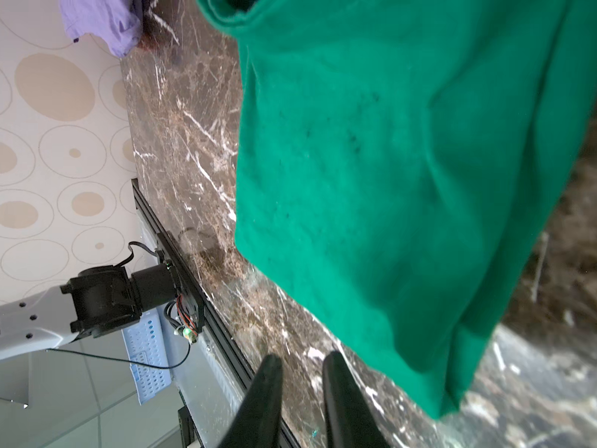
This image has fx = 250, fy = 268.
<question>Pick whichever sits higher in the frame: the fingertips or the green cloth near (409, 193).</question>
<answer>In the frame, the green cloth near (409, 193) appears higher than the fingertips.</answer>
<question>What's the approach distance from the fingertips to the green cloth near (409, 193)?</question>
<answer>Close to 2.3 cm.</answer>
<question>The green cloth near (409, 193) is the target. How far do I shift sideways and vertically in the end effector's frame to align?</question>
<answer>Move the gripper 3.8 cm to the right and 5.6 cm up.</answer>
